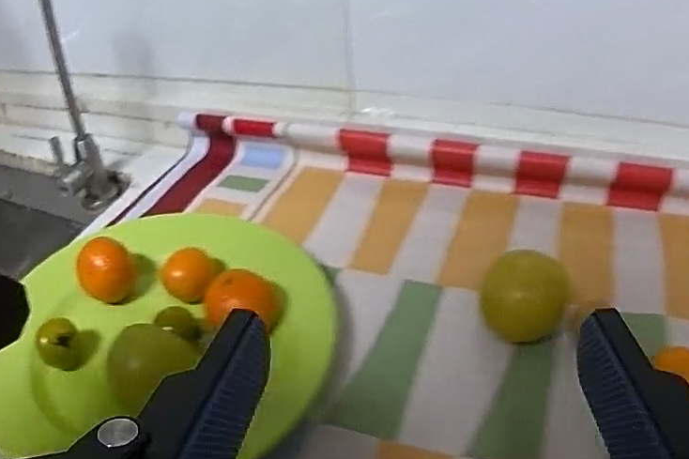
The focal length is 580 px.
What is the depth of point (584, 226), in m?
0.395
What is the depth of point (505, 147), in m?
0.415
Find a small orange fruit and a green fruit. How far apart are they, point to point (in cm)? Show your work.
Small orange fruit: at (104, 267), depth ≈ 30.6 cm
Green fruit: at (527, 287), depth ≈ 29.1 cm
Gap across the image ≈ 24.4 cm
Depth gap = 30.6 - 29.1 = 1.5 cm
Straight-line distance = √(gap across the image² + depth gap²) = √(24.4² + 1.5²) = 24.4 cm
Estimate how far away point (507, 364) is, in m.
0.294
